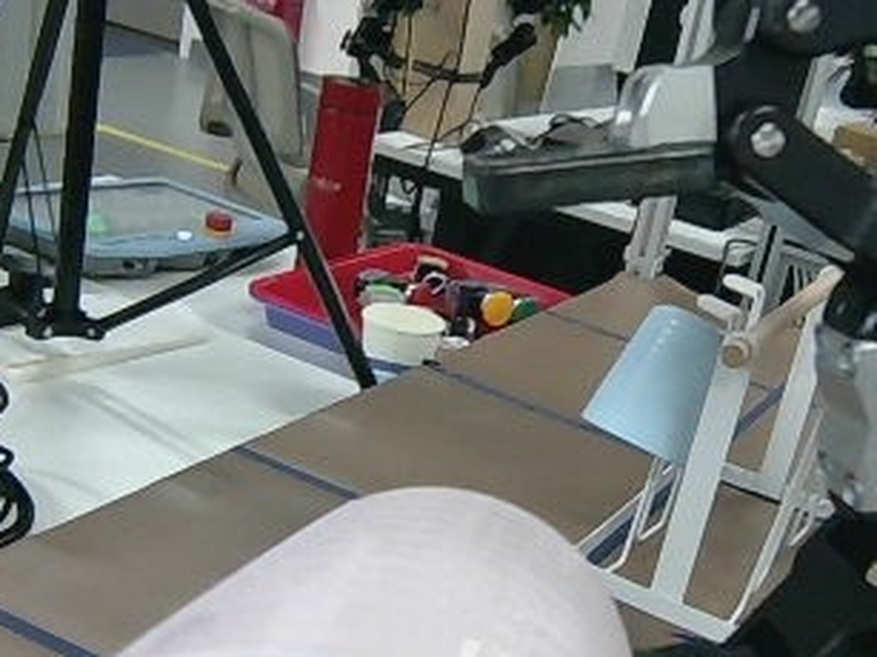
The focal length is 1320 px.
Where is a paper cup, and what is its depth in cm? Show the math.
Location: (649, 398)
Edges: (631, 441), (694, 316)
Size in pixels = √((694 - 631)² + (441 - 316)²) = 140 px
Physical size ≈ 8.2 cm
Depth = focal length · physical size / size in pixels = 1320 · 8.2 / 140 = 77.3 cm
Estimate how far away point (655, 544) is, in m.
0.840
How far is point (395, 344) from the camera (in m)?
1.127
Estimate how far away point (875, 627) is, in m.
0.219
